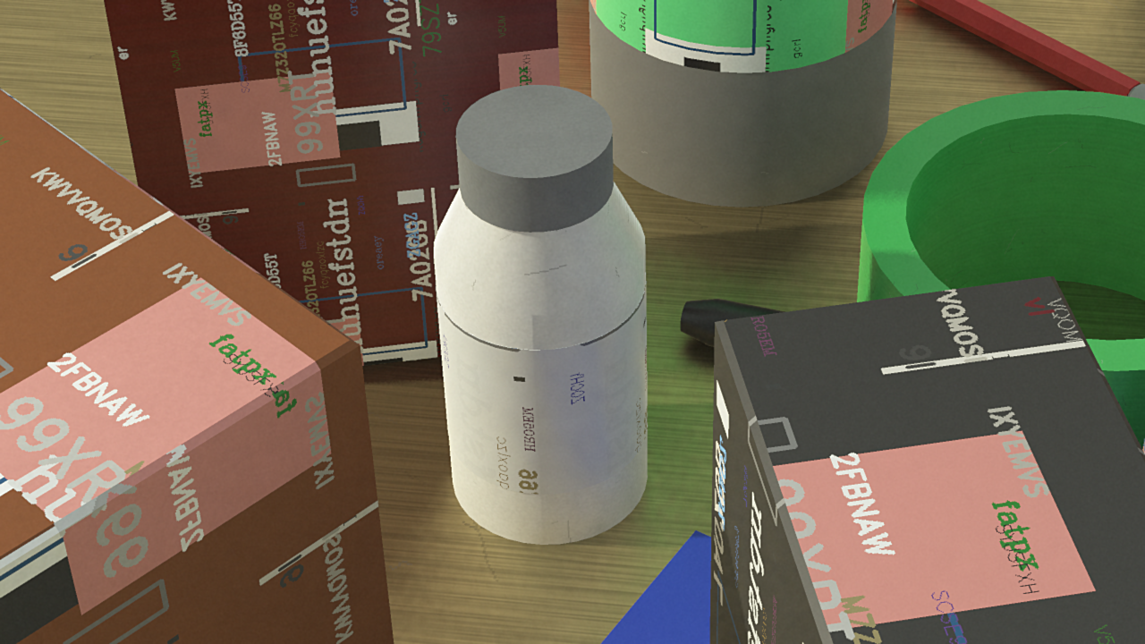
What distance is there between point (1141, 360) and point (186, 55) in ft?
0.66

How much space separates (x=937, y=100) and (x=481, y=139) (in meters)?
0.20

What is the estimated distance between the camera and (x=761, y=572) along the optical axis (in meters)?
0.26

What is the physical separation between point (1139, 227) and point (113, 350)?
0.33 meters

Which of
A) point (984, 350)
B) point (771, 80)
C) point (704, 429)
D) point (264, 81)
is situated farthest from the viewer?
point (771, 80)

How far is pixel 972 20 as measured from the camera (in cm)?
63.6

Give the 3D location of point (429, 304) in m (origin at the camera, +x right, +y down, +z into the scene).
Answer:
(-0.032, -0.004, 0.536)

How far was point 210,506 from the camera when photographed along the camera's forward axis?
0.882ft

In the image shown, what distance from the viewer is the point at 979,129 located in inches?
20.79

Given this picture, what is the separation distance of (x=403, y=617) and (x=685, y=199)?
0.15 metres

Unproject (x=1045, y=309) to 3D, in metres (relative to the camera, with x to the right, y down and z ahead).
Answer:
(0.053, -0.001, 0.268)

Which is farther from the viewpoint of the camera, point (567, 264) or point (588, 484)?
point (588, 484)

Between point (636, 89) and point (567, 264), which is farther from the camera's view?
point (636, 89)

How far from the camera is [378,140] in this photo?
50.5cm

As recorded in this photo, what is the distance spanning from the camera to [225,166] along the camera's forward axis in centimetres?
50.4

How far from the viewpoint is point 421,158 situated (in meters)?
0.51

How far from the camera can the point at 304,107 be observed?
49.7 cm
